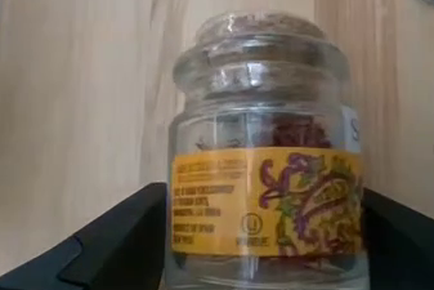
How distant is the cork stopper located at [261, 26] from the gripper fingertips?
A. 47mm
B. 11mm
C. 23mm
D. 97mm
A

